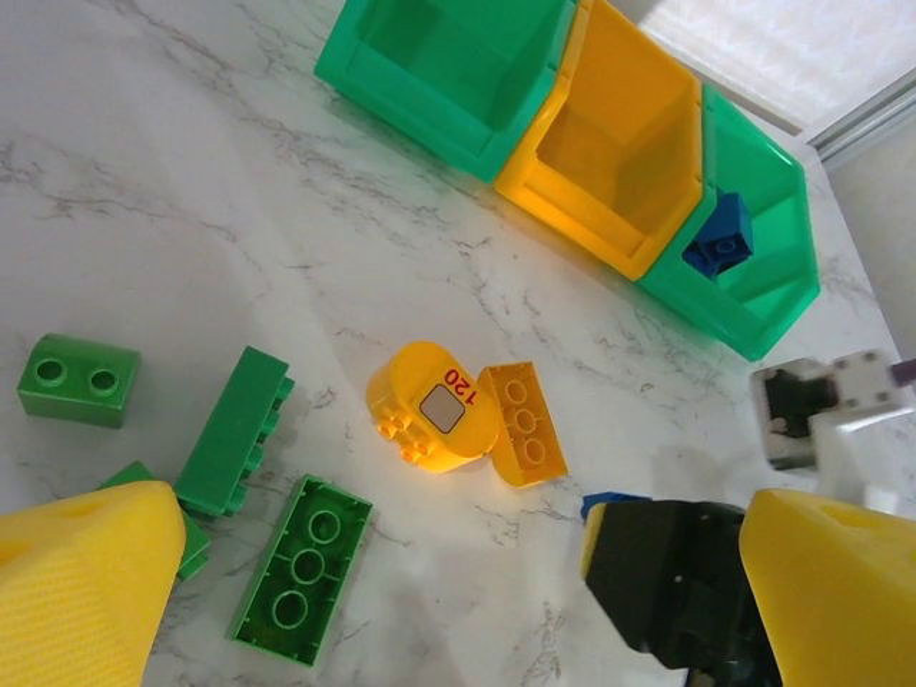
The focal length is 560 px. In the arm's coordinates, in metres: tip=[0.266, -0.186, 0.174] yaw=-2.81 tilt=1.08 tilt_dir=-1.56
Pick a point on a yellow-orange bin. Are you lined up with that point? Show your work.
Yellow-orange bin: at (573, 215)
Going straight down, the gripper lands at: (263, 573)
Offset right in the picture: about 0.151 m
Offset up in the picture: about 0.221 m
Picture right, in the arm's axes = (cos(yaw), sin(yaw)) = (cos(-2.81), sin(-2.81)) = (-0.946, -0.326)
Picture up, in the arm's axes = (-sin(yaw), cos(yaw)) = (0.326, -0.946)
Move = offset right * picture right + offset up * picture up = 0.151 * (-0.946, -0.326) + 0.221 * (0.326, -0.946) = (-0.071, -0.258) m
New position = tip + move = (0.266, -0.186) + (-0.071, -0.258) = (0.195, -0.444) m
Distance to move = sqrt((-0.071)^2 + (-0.258)^2) = 0.268 m
Lined up (within 0.02 m)? 0.268 >= 0.02, so no
